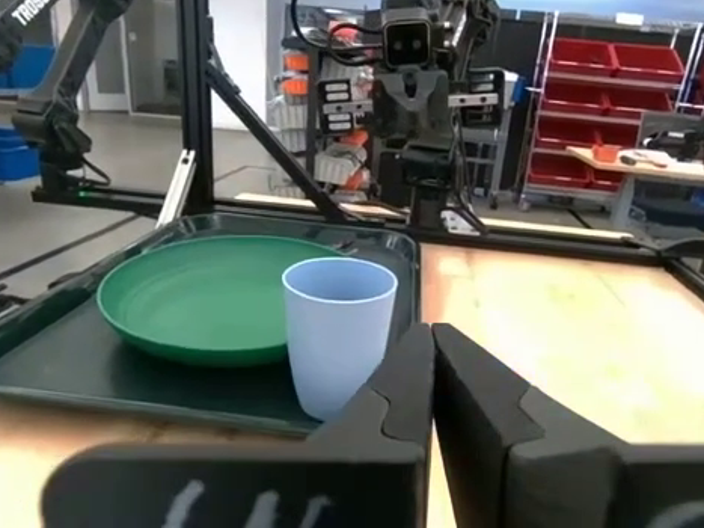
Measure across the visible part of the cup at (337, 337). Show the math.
Real size ~ 6.9 cm
Opposite edges: (287, 341), (388, 335)
Size in pixels = sqrt((388 - 287)**2 + (341 - 335)**2) = 101 px
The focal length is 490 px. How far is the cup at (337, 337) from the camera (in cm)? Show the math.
Depth = focal length * real size / size in pixels = 490 * 6.9 / 101 = 33.5 cm
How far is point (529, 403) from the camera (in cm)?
6.7
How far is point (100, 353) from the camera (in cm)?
40.1
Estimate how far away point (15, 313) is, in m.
0.41
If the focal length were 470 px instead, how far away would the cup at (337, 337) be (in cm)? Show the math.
Depth = focal length * real size / size in pixels = 470 * 6.9 / 101 = 32.1 cm
